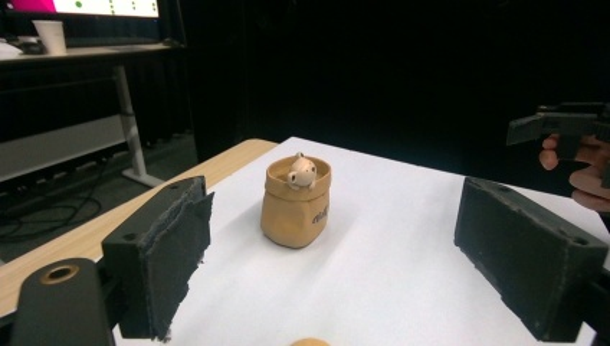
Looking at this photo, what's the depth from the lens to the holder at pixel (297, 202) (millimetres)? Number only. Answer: 320
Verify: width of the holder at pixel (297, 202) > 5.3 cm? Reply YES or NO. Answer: YES
